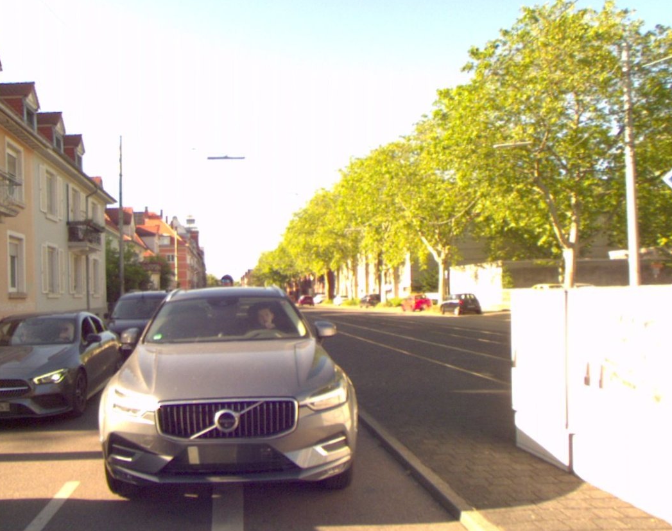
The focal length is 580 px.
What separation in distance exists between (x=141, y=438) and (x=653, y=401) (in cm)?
314

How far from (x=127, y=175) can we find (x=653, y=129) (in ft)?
92.6

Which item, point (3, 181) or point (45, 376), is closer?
point (45, 376)

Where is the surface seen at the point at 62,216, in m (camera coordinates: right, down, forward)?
(-12.04, -2.18, 23.91)

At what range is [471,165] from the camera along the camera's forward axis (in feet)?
101

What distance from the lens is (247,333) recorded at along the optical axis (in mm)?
7182

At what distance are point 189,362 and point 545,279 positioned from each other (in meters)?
45.6

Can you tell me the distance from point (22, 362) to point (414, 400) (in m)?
5.45

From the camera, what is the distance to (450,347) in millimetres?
16349

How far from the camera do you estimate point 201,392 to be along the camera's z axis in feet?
12.8

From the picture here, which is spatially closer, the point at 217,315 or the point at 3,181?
the point at 217,315

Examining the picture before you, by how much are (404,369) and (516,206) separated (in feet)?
74.6

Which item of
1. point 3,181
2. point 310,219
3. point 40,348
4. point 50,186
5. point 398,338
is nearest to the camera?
point 40,348

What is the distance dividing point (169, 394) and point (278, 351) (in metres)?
1.47

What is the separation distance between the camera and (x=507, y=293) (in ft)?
145

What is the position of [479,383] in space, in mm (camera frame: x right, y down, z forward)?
(2262, 1993, 10292)

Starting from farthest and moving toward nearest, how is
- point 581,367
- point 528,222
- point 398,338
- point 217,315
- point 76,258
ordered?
point 528,222
point 76,258
point 398,338
point 217,315
point 581,367

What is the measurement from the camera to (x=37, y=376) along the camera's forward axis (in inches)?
261

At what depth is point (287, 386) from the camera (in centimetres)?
415

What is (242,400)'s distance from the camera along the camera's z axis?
3.88 m

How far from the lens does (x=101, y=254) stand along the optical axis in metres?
31.7

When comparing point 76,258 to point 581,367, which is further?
point 76,258

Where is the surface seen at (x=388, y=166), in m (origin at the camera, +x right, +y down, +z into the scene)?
(3.38, -7.36, 46.16)
